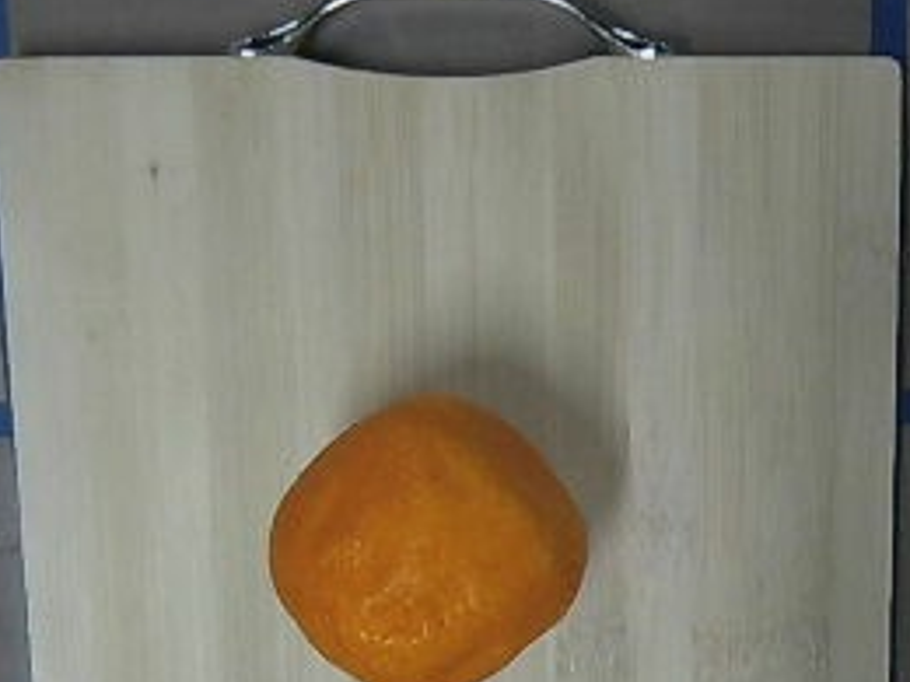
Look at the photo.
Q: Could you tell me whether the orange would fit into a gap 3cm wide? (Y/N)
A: N
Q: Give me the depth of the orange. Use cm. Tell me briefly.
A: The orange has a depth from the camera of 38.3cm.
